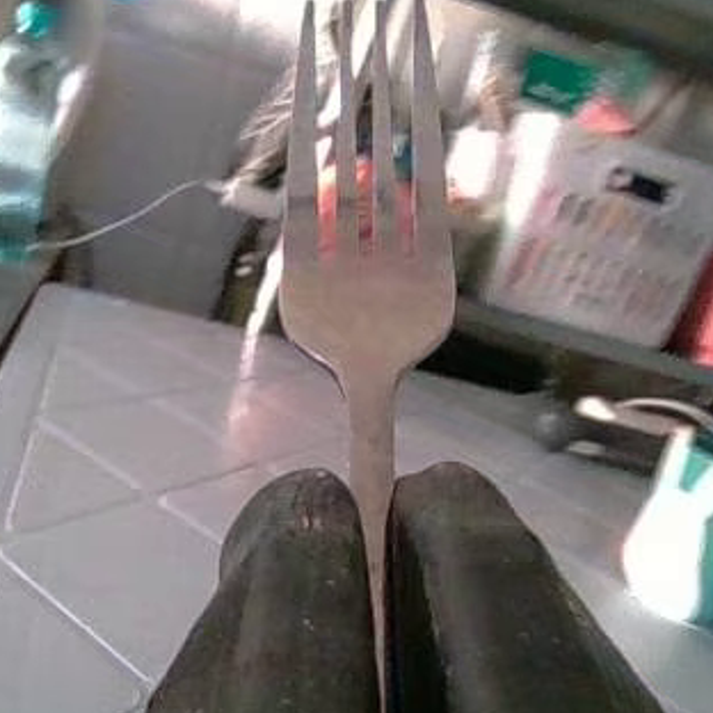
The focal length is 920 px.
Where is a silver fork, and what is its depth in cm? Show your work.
Pixel: (371, 314)
Opposite edges: (284, 326), (451, 326)
Size in the image = 451 - 284 = 167 px
True size ≈ 2.1 cm
Depth = focal length · true size / size in the image = 920 · 2.1 / 167 = 11.6 cm
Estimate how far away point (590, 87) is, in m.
1.129
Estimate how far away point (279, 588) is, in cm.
7.1
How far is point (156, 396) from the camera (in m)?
0.628
